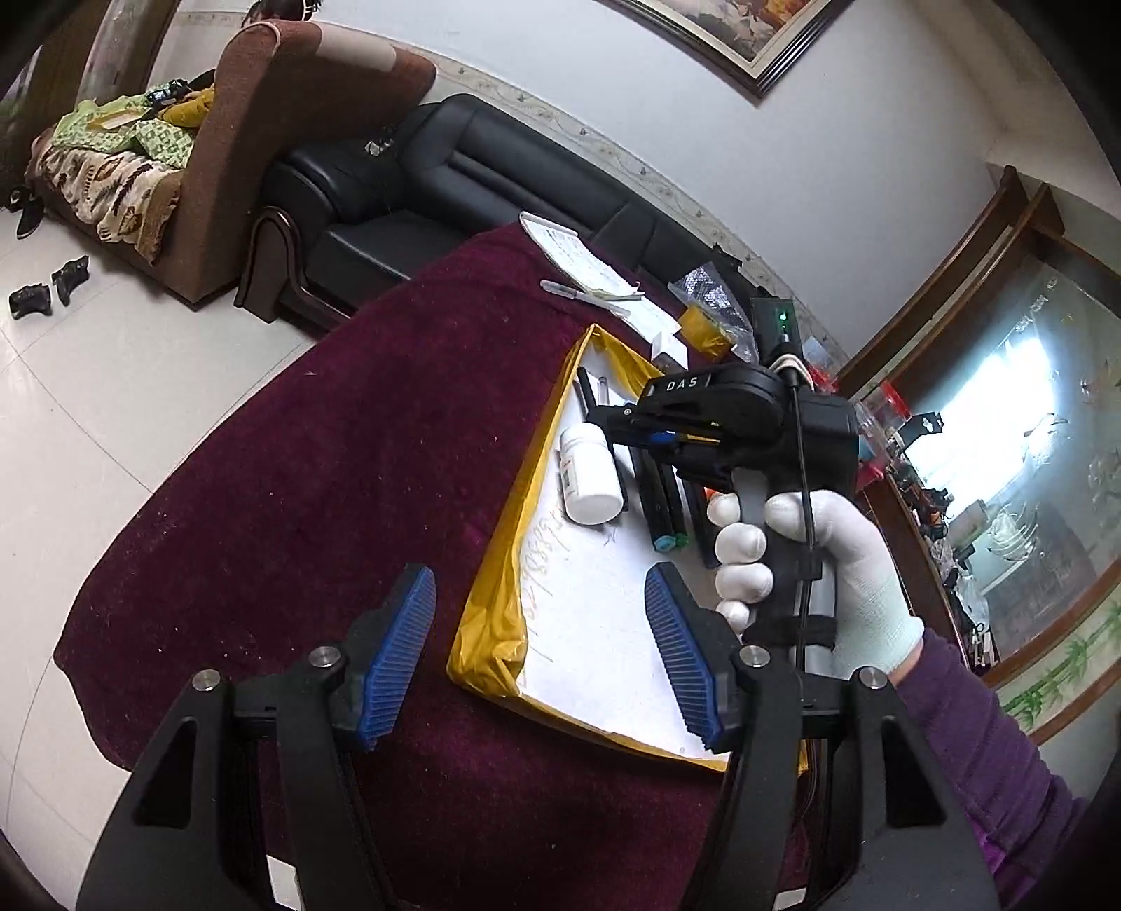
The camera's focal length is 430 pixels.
Query: Does a 5 cm opening suffice to grasp the white bottle located at (590, 468) across its width?
Result: Yes
Query: distance from camera to the table located at (316, 491)? A rough figure will do. Reply in plain English.
Result: Roughly 16 cm from the viewpoint.
Query: Work out whether the black sofa located at (449, 183) or the white bottle located at (590, 468) is the more distant one. Reply in plain English.
Result: It would be the black sofa.
